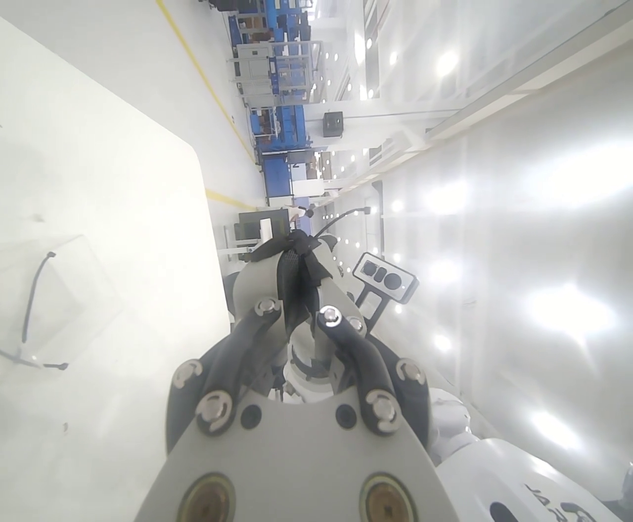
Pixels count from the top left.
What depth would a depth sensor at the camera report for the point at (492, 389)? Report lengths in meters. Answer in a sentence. It's 3.84 metres away.
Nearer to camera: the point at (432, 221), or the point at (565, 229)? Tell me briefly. The point at (565, 229), I think.
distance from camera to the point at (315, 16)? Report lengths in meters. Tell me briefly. About 4.91 metres.
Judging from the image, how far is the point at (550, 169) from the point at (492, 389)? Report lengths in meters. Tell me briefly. Around 3.61 metres.
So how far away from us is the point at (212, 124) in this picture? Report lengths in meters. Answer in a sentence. I'd estimate 2.90 metres.
